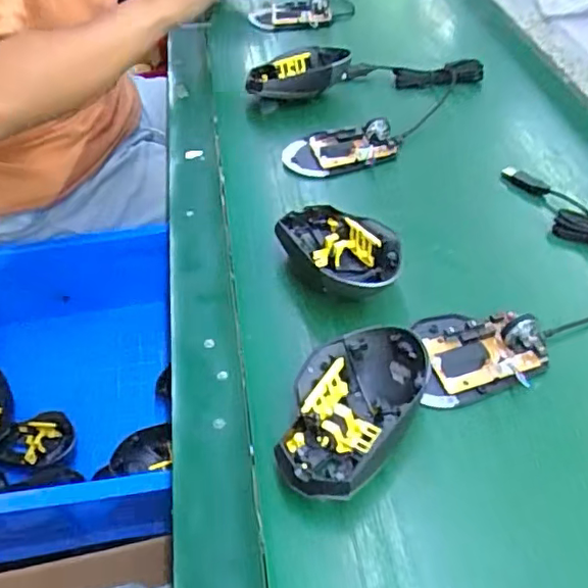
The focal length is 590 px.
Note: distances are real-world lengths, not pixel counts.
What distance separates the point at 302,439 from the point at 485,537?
0.12 metres

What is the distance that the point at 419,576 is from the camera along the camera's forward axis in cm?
32.8

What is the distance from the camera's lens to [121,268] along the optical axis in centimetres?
87.1

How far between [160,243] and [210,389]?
0.48 m

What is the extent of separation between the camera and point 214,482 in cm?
36.5

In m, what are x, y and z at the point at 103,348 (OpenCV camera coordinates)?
(-0.298, 0.085, 0.930)

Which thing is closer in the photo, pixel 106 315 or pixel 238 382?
pixel 238 382

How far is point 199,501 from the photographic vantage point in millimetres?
355

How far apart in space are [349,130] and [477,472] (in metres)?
0.35

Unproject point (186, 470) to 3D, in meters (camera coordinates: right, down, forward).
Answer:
(-0.067, 0.109, 0.369)

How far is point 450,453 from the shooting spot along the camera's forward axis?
375mm

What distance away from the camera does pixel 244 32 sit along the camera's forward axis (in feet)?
2.61

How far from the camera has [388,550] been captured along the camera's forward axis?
0.34 m

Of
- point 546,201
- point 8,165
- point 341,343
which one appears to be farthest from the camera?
point 8,165

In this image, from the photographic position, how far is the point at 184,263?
1.616 ft

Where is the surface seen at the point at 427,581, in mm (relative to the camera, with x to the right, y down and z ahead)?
(73, 158, 326)

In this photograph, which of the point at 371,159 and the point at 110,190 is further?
the point at 110,190

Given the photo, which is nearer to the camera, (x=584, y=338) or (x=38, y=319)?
(x=584, y=338)

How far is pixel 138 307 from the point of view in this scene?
910 mm

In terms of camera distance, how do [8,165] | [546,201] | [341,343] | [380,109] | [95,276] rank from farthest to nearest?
[95,276]
[8,165]
[380,109]
[546,201]
[341,343]

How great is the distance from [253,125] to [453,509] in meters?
0.44

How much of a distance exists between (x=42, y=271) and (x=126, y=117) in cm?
25.2

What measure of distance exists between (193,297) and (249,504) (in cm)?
17.4
